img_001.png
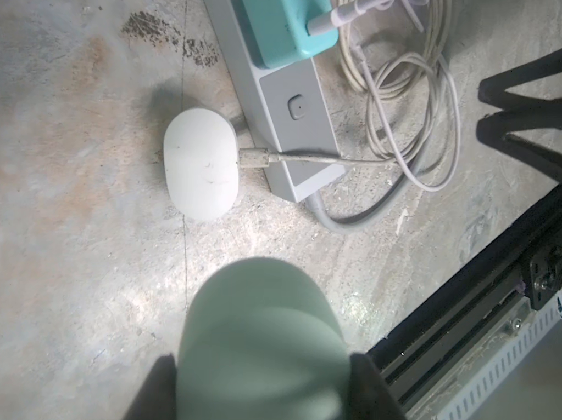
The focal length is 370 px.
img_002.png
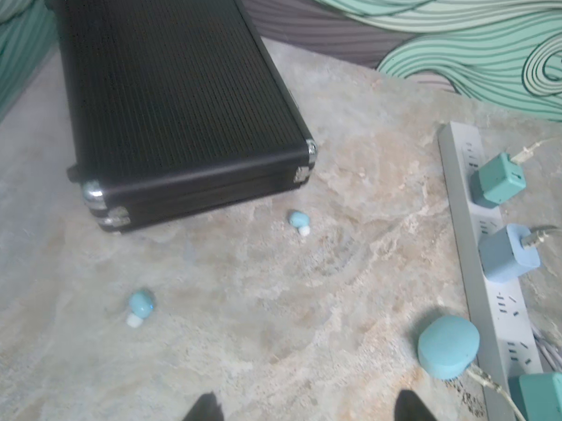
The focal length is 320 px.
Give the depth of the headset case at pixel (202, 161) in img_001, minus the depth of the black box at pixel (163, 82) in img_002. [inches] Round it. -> -5 inches
